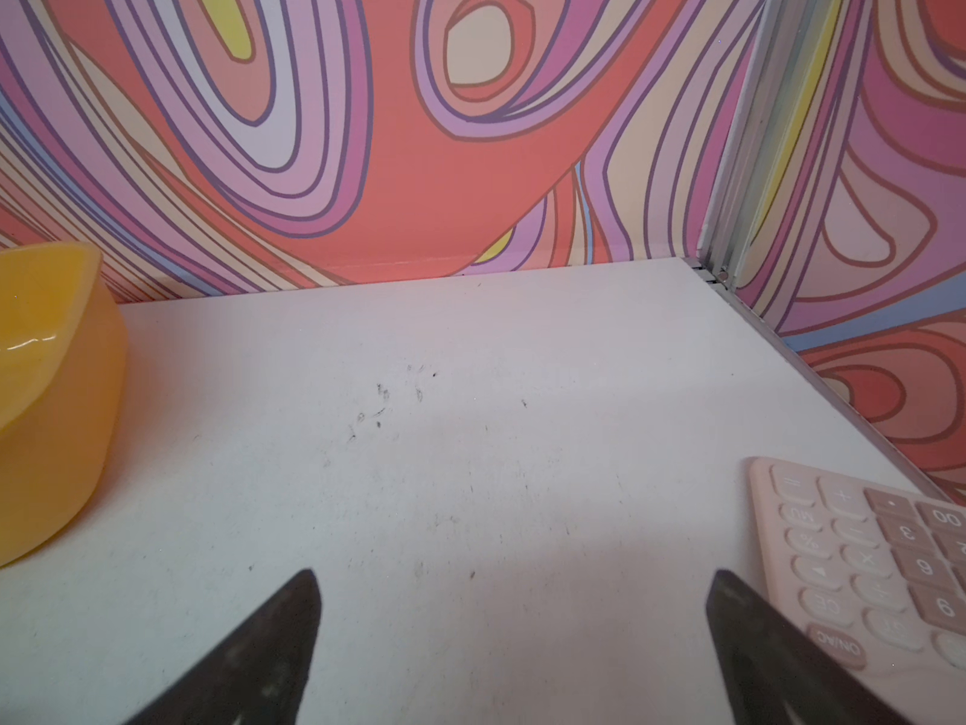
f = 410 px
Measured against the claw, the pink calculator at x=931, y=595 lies right.
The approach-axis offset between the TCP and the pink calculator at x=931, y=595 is 5 centimeters.
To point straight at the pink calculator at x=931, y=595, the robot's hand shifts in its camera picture down.
